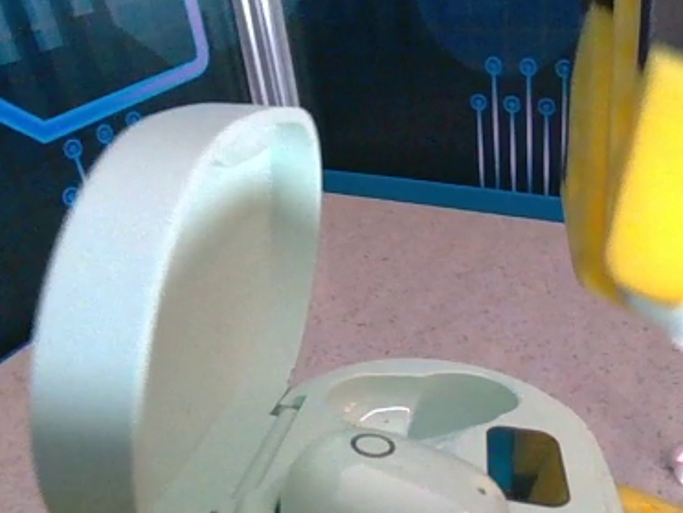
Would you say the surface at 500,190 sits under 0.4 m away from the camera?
no

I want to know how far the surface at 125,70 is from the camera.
0.702 m

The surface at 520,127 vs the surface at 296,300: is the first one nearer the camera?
no

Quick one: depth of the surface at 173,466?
0.069 m

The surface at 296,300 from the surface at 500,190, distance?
0.697 m

